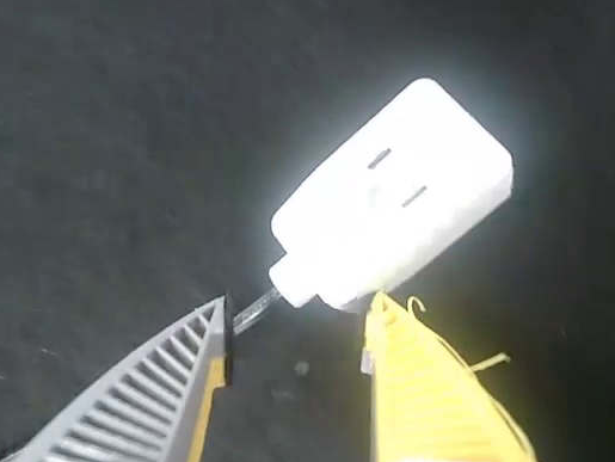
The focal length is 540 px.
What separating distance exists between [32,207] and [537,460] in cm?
15.4

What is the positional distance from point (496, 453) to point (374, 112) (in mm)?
92

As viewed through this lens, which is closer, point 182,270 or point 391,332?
point 391,332

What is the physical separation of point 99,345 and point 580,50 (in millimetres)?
151

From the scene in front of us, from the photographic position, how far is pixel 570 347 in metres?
0.14

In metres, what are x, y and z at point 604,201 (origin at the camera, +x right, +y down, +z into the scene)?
(0.075, -0.008, 0.142)

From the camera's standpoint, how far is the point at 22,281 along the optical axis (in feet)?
0.50

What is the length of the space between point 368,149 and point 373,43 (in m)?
0.04

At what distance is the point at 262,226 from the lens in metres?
0.15

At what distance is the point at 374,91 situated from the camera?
0.15 meters

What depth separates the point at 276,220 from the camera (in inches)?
5.17

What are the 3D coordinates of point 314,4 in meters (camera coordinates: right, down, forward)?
(0.002, -0.061, 0.147)

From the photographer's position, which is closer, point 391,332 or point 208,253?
point 391,332

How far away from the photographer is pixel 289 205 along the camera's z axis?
131 millimetres

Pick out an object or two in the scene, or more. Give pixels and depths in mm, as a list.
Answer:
- white outlet socket [395,198]: 125 mm

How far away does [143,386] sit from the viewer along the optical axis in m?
0.09

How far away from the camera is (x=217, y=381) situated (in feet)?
0.36

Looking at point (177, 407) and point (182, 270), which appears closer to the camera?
point (177, 407)
